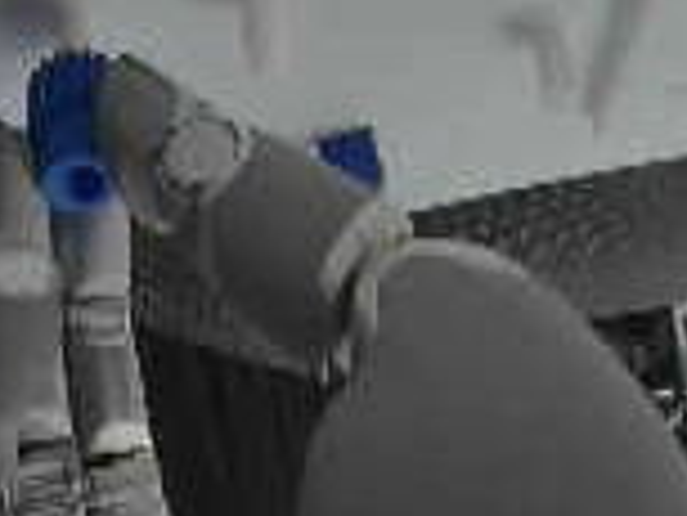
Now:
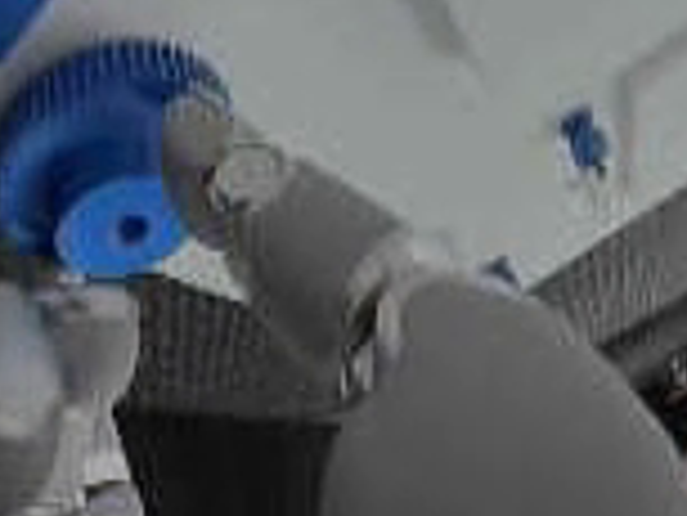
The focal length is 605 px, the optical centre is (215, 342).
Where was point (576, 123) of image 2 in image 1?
out of view
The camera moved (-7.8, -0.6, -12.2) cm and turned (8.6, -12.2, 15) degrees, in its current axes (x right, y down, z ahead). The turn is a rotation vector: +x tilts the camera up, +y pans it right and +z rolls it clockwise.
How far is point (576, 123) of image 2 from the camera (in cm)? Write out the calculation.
In image 1: out of view, so can't triangulate
Depth ≈ 19.1 cm
